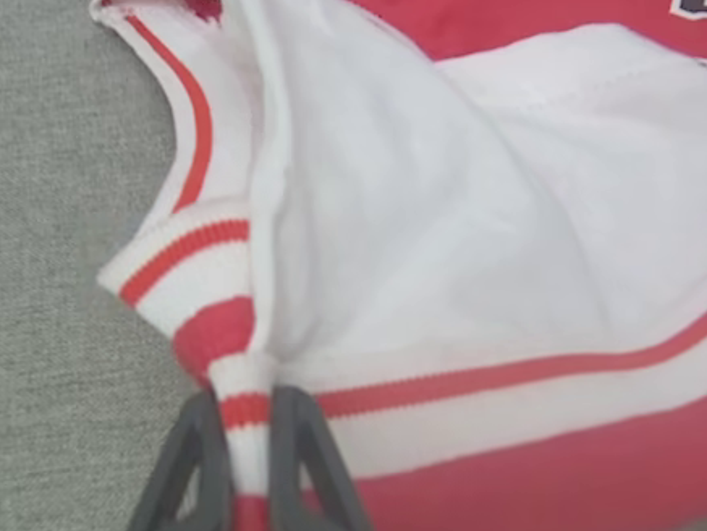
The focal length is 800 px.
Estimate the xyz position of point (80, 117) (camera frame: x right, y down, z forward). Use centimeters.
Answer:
(-7.3, -4.0, 21.0)

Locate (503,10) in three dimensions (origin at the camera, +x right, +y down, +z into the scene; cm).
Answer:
(4.1, -7.0, 23.3)

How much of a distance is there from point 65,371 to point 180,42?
0.321 ft

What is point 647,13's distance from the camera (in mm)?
237

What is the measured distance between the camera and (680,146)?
7.03 inches

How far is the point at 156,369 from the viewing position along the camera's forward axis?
6.60 inches

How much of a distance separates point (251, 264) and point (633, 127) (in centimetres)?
10.6

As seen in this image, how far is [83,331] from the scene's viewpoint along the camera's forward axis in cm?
17.2

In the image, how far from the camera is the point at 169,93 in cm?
21.0

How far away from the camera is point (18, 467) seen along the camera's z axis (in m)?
0.154

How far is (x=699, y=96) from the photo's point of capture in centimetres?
18.5

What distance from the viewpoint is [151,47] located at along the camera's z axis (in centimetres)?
22.0

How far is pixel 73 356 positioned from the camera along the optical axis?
0.168 metres

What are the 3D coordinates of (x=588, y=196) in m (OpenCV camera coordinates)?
(0.049, -0.014, 0.173)

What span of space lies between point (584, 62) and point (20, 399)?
0.149 metres

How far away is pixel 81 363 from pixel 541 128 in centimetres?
11.4
